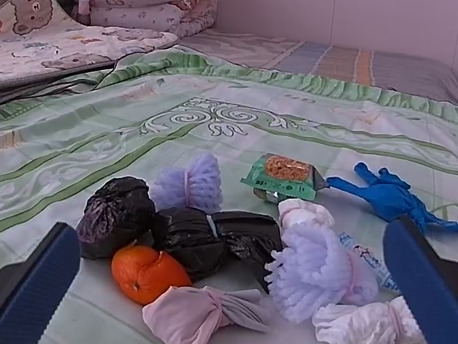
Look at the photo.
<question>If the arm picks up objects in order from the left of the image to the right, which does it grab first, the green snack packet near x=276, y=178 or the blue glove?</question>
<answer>the green snack packet</answer>
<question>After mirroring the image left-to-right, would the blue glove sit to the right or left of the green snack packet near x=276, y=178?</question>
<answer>left</answer>
